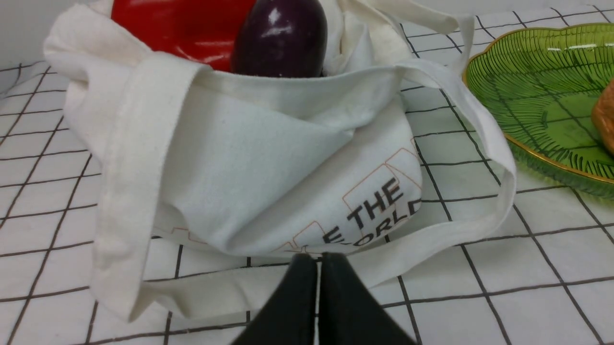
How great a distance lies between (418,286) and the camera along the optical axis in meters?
0.266

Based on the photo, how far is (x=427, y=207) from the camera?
0.315 m

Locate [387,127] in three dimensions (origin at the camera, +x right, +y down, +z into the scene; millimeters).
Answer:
(42, -27, 233)

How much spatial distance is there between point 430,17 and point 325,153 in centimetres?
13.8

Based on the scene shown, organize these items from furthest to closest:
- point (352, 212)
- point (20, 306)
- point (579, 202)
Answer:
point (579, 202) > point (20, 306) > point (352, 212)

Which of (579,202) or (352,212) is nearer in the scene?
(352,212)

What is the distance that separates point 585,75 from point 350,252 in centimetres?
32.8

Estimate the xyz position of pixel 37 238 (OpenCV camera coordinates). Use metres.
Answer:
(-0.194, 0.043, 0.311)

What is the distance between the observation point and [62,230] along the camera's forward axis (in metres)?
0.315

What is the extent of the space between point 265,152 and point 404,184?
0.263ft

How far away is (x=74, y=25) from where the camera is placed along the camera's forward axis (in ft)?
0.690

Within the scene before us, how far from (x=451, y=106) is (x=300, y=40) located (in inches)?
9.98

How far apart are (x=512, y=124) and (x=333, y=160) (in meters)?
0.229

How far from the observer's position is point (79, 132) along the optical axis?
0.194 meters

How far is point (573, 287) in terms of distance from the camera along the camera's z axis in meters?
0.259

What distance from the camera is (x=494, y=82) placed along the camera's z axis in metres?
0.407

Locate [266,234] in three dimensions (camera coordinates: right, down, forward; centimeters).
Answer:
(-2.1, 2.8, 21.3)

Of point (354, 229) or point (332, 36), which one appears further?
point (332, 36)

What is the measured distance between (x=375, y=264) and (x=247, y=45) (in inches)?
5.96

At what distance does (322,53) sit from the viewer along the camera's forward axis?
0.211m

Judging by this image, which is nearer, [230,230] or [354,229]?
[230,230]

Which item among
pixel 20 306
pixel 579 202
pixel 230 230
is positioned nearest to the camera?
pixel 230 230

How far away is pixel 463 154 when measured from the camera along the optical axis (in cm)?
35.7
